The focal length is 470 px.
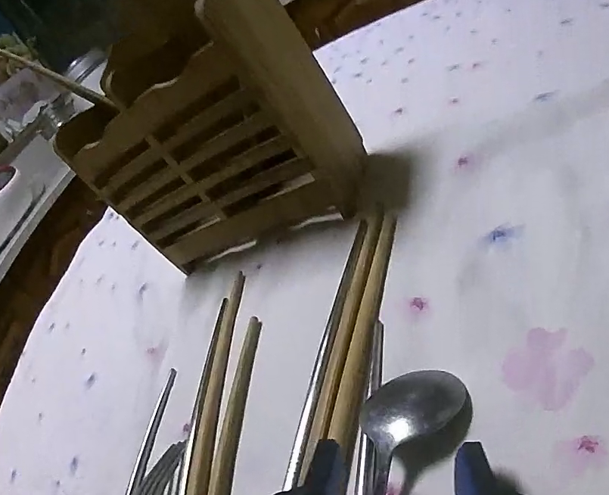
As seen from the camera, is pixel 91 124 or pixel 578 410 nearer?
pixel 578 410

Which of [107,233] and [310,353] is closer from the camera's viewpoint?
[310,353]

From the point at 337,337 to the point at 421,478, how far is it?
0.237ft

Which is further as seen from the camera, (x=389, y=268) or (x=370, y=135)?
(x=370, y=135)

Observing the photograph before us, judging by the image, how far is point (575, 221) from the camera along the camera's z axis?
0.511ft

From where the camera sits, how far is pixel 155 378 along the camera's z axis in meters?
0.255

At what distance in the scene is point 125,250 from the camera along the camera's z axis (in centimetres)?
45.5

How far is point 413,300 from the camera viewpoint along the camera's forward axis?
0.583 feet

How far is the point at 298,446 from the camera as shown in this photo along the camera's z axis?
6.31 inches

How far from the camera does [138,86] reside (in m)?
0.236

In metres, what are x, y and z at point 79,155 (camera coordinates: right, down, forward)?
(-0.140, -0.061, 0.261)

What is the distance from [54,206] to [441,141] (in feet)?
4.193

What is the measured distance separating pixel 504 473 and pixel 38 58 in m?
2.776

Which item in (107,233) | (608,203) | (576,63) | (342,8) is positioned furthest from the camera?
(342,8)

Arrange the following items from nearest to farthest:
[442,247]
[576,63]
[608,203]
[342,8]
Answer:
[608,203] → [442,247] → [576,63] → [342,8]

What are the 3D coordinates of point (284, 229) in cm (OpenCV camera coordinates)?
(-1.2, -1.1, 27.5)

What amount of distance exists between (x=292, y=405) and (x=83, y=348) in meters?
0.264

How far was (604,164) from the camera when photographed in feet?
0.545

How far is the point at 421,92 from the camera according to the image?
0.312 metres

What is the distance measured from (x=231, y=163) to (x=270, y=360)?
105mm

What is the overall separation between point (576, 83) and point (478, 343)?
0.174 meters

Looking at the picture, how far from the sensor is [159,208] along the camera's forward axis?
280 millimetres

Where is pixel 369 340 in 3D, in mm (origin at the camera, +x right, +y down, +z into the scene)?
(25, 36, 177)
